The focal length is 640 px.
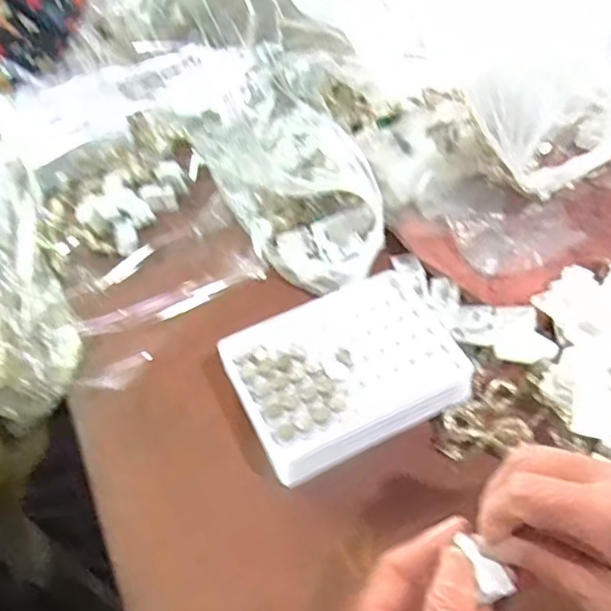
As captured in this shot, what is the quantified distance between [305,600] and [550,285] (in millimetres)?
245

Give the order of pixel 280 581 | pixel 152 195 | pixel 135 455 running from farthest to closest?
pixel 152 195, pixel 135 455, pixel 280 581

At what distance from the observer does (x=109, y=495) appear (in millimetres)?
382

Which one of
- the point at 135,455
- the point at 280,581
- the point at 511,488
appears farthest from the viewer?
the point at 135,455

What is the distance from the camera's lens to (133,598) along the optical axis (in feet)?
1.12

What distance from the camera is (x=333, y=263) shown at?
1.547ft

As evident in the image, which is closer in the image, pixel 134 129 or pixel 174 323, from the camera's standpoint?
pixel 174 323

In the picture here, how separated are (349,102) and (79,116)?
10.13 inches

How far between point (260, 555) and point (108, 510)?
0.10 metres

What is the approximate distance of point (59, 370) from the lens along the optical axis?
1.448ft

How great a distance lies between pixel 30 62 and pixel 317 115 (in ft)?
1.01

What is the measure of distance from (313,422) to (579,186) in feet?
0.85

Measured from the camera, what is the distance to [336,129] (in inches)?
18.94

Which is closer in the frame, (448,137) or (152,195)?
(448,137)

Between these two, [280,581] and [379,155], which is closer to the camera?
[280,581]

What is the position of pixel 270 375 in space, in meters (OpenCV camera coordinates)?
(-0.021, 0.043, 0.390)

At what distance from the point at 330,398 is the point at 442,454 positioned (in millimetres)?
76

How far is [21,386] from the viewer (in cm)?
41.1

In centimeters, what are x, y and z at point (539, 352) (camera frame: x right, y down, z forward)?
(15.2, 3.1, 41.6)

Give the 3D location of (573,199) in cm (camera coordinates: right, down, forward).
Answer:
(19.1, -7.5, 45.6)

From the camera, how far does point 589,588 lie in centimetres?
25.5

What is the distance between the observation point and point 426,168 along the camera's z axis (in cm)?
45.9

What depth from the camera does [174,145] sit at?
57.7cm
